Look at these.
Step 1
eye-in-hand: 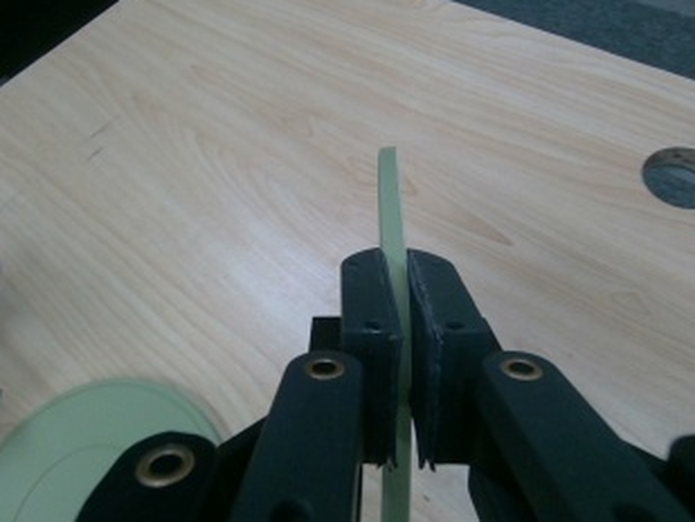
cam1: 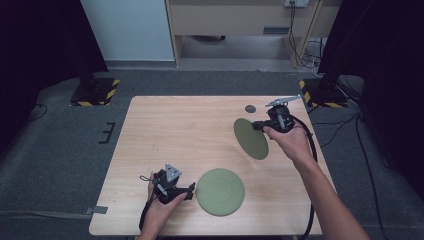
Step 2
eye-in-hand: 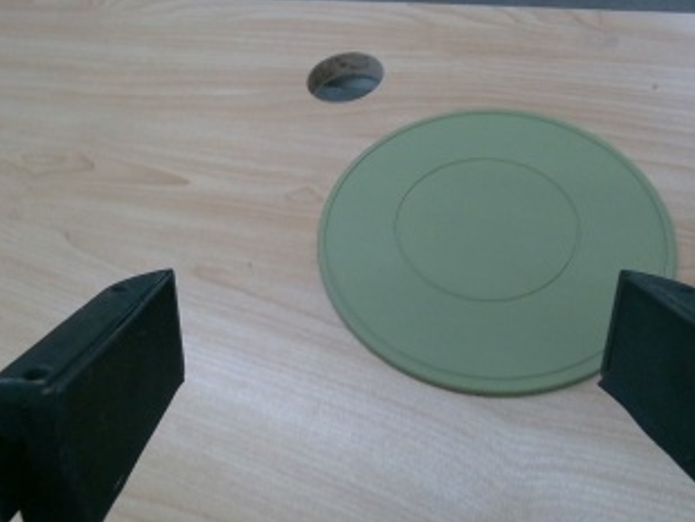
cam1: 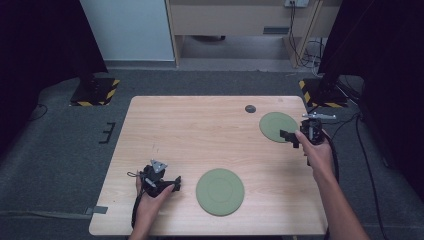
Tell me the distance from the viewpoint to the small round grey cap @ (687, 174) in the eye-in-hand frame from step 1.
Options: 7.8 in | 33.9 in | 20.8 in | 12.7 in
12.7 in

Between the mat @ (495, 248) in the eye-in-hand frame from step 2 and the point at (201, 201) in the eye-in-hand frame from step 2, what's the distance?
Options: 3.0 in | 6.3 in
6.3 in

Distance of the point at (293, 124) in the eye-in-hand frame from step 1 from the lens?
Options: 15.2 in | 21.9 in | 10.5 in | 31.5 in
15.2 in

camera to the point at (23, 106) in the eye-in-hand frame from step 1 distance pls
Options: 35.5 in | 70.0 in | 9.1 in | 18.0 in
18.0 in

